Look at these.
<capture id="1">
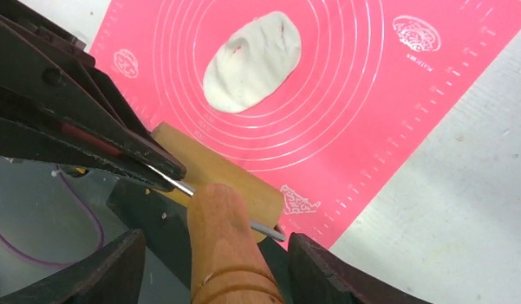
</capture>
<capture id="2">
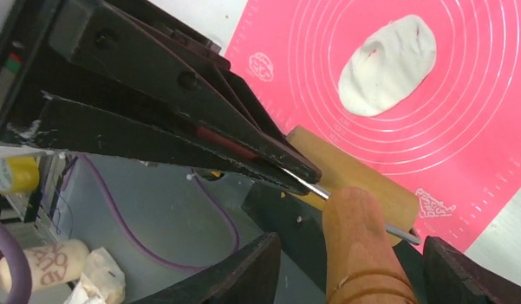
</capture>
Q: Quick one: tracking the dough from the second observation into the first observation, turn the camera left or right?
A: left
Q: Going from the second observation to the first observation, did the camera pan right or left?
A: right
